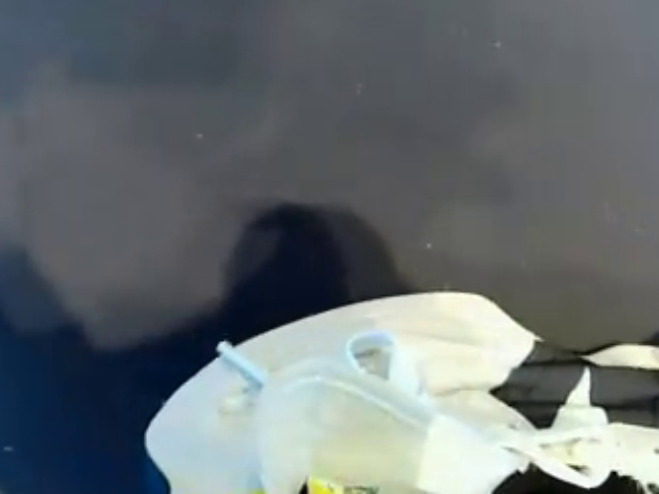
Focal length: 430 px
- How far does the camera sit from the spot at (x=64, y=70)? Use cm.
= 16.8
- How far does the spot at (x=263, y=230) lie from the point of view of this shot? Use cm.
= 17.3
- How far is the spot at (x=521, y=51) from me, looking through this camera? Use cm.
= 19.9
- Who is nearer to the camera, the spot at (x=570, y=159) or the spot at (x=143, y=133)?
= spot at (x=143, y=133)
- Depth of the spot at (x=171, y=157) from the viewer? Use cm.
= 17.1
- Estimate how far from the lens the spot at (x=609, y=287) is. Use cm.
= 19.3
